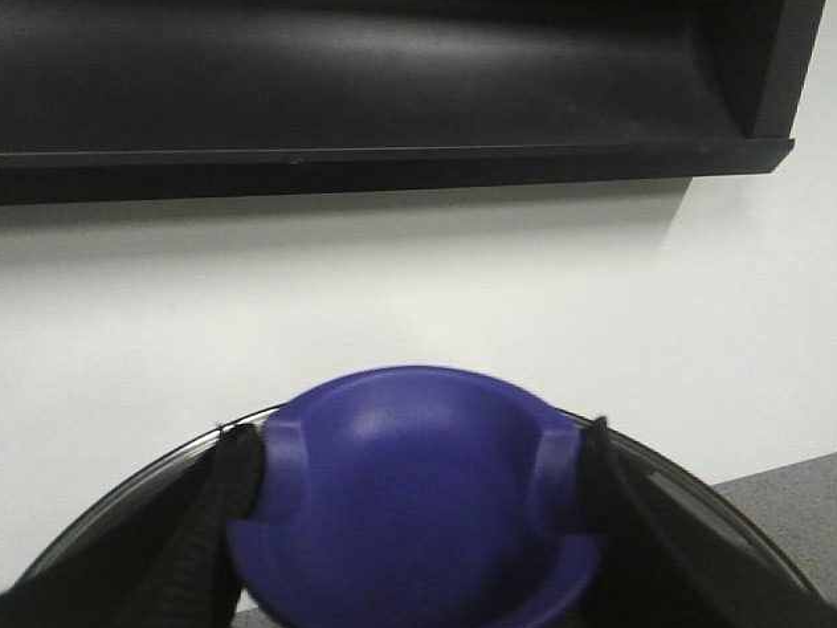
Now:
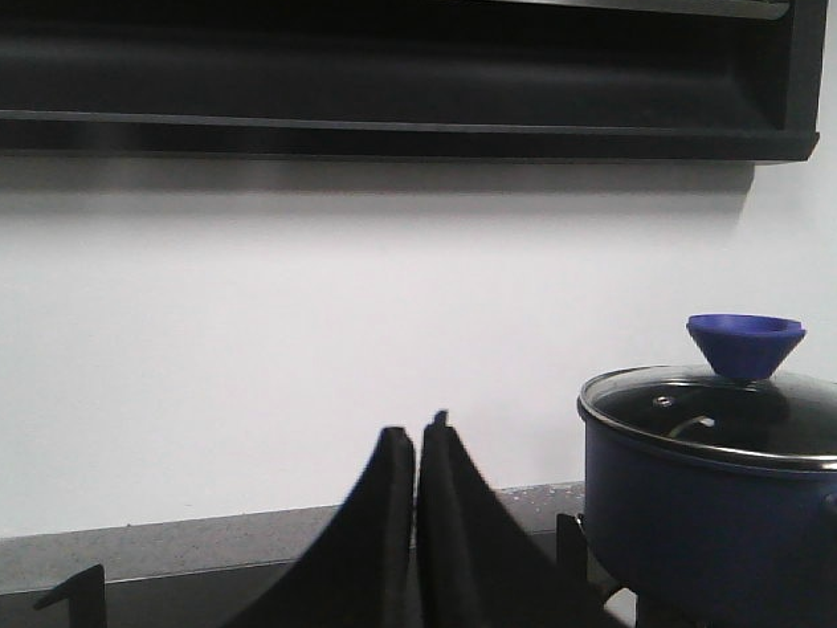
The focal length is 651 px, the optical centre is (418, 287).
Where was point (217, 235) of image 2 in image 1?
out of view
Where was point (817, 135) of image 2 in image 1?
[791, 143]
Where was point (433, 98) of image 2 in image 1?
[237, 90]
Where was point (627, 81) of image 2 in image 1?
[547, 54]
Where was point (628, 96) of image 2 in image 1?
[547, 79]
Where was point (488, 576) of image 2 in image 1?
on the gripper
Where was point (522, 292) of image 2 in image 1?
[389, 344]
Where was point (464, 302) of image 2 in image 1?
[306, 366]
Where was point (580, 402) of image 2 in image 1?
out of view
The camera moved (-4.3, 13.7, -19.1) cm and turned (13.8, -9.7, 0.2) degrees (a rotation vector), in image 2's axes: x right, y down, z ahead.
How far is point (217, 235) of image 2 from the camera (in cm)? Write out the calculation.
Match in image 1: out of view, so can't triangulate
Depth ≈ 54.0 cm
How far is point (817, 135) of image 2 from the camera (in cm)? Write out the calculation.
Match in image 1: (791, 143)
Lens distortion: small
With the camera's turn undone = (791, 143) rotated by (-13.8, 9.7, -0.2) degrees = (942, 293)
Parallax in y = 293 − 135 = 158 px
Pixels from centre = 293 − 287 = 6 px
Depth = (focal length × move down − pixels from centre × move ahead) / parallax = (651 × 13.7 − 6 × (-19.1)) / 158 = (8918.7 − (-114.6)) / 158 = 9033.3 / 158 = 57.2 cm
